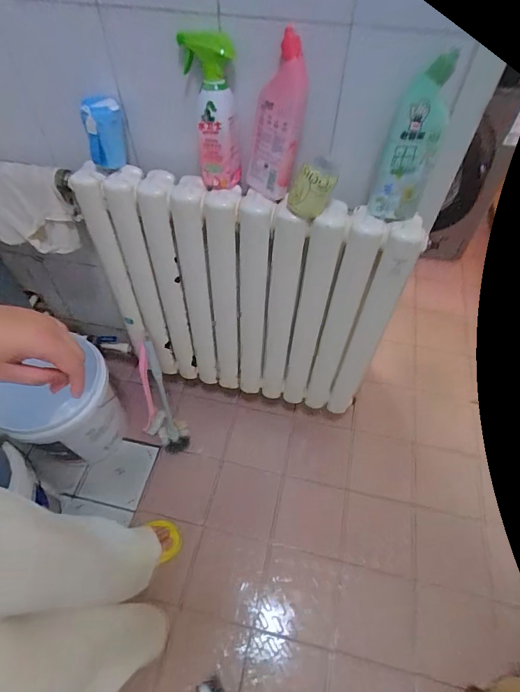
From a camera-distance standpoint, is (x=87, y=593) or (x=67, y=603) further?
(x=87, y=593)

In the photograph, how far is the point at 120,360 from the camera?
1308mm

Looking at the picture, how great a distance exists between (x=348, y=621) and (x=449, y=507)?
43.0 centimetres

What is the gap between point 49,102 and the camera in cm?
79.1

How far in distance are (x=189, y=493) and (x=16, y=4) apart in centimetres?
115.3

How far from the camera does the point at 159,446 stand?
1.214 m

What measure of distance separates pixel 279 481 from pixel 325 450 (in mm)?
180

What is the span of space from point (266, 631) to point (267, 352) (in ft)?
2.323

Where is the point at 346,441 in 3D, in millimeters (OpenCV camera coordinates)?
(278, 308, 1253)

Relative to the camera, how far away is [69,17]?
63.8cm

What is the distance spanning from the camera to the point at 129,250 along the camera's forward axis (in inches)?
33.50

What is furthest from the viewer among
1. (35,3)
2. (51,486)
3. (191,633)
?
(51,486)

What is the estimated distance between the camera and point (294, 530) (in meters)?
1.109

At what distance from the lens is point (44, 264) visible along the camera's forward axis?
109.6 cm

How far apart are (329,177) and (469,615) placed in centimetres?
108.9

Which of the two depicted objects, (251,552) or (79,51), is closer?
(79,51)

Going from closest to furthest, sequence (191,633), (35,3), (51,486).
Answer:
(35,3), (191,633), (51,486)

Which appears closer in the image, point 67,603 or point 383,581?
point 67,603

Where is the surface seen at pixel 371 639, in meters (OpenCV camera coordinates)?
(0.278, 0.734, 0.968)

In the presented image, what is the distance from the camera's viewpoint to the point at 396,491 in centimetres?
117.5

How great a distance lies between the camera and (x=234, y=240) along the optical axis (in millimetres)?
797

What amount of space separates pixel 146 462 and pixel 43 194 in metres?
0.789

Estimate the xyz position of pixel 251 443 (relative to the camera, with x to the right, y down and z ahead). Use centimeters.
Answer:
(-2.6, 31.1, 124.0)
